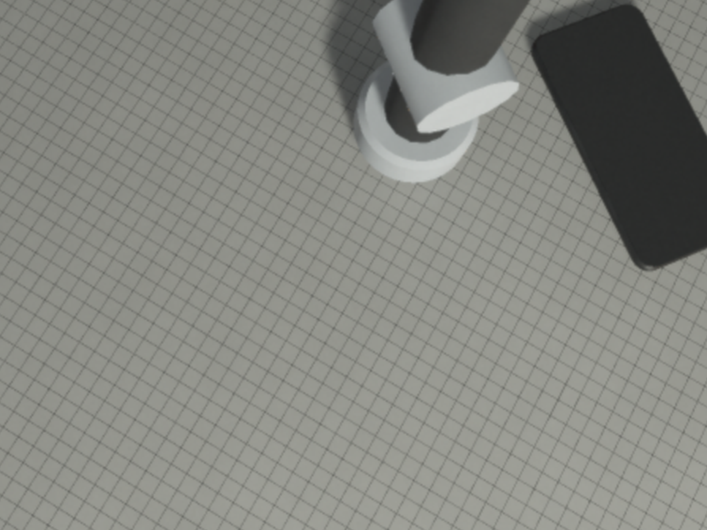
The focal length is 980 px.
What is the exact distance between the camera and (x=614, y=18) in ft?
2.001

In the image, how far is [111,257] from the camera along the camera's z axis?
563 mm

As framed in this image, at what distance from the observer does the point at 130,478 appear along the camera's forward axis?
0.543 meters

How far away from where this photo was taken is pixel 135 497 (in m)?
0.542

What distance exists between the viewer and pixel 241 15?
23.50 inches

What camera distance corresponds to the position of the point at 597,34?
1.991 ft

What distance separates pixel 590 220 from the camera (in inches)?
23.37

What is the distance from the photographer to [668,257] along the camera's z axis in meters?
0.585

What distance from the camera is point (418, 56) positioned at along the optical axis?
455mm
